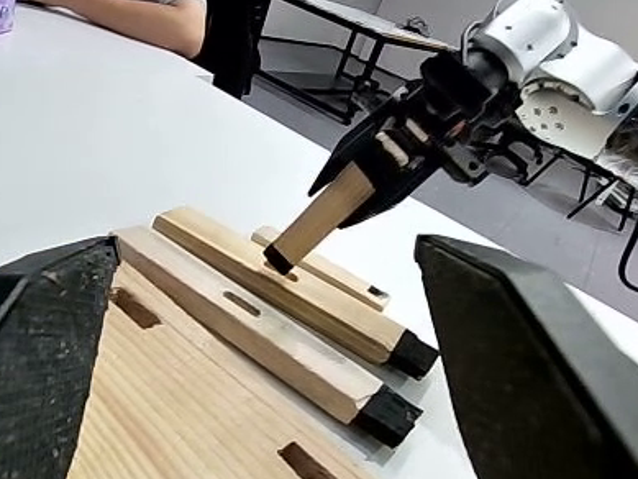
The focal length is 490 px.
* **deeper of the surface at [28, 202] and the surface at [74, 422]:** surface at [28, 202]
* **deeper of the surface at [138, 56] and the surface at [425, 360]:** surface at [138, 56]
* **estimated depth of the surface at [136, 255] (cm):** 33.3
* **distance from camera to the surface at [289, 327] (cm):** 33.6
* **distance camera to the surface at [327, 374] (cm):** 31.0
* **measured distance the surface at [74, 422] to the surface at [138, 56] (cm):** 83.4
